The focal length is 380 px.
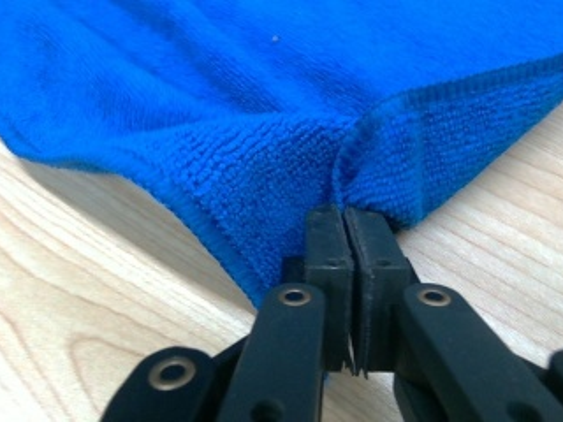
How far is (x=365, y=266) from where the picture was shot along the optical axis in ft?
0.24

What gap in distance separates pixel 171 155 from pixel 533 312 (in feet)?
0.35

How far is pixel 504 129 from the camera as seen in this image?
9.7cm

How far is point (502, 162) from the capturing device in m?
0.12

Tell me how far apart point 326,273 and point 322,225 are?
0.02 m

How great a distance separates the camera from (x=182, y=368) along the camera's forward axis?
5.8 centimetres

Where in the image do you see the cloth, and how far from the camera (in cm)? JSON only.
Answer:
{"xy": [243, 87], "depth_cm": 12.8}

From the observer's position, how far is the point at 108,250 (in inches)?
4.83

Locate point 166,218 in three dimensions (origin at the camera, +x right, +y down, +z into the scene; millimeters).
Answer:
(-37, 3, 126)

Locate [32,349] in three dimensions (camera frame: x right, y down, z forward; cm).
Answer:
(-7.0, 3.9, 11.2)

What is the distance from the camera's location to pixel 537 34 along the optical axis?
13.0 centimetres

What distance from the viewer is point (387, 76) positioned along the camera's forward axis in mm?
123

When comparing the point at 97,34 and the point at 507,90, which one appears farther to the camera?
the point at 97,34

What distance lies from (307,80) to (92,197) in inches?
3.21

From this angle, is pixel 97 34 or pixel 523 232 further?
pixel 97 34

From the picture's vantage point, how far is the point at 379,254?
0.08 meters

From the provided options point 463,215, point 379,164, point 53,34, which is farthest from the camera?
point 53,34

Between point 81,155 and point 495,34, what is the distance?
5.56 inches
